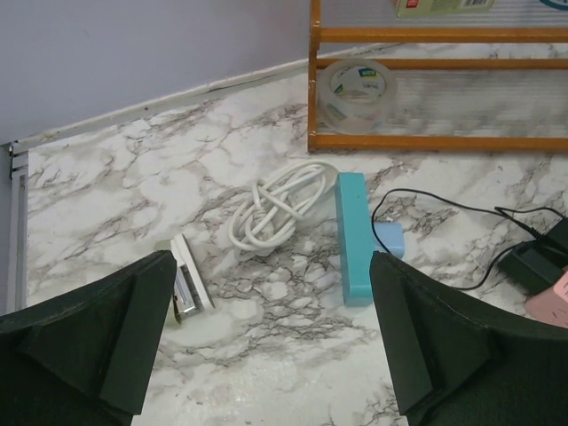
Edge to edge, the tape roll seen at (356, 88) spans 10.6 centimetres.
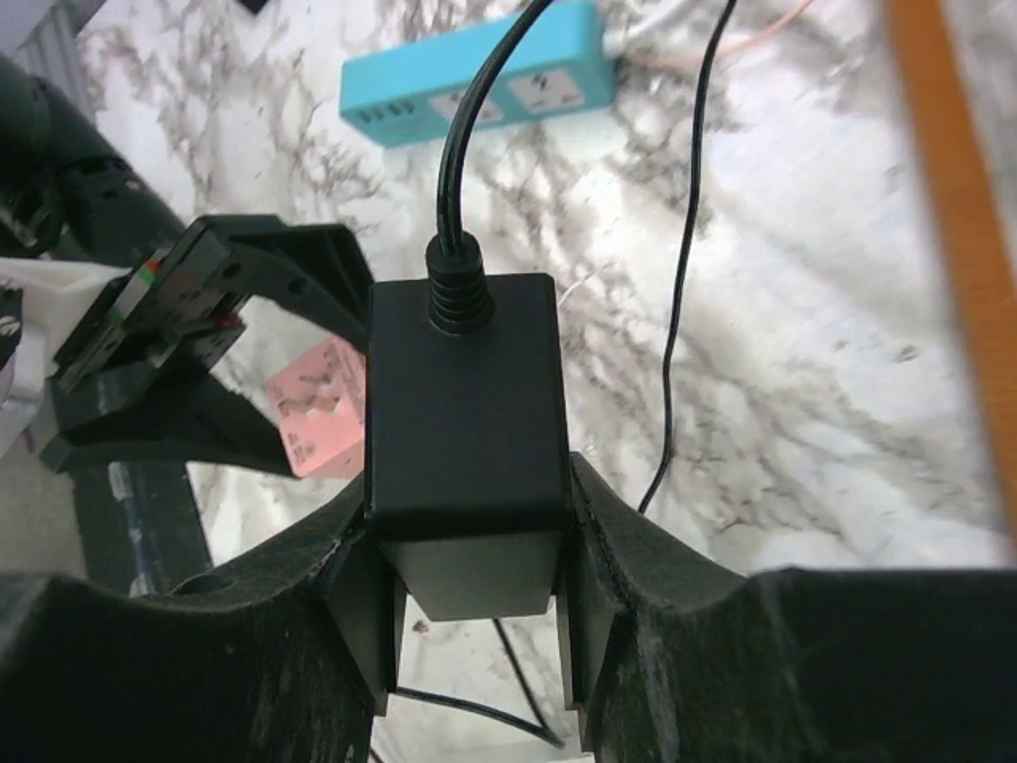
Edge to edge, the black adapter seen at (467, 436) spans 3.0 centimetres.
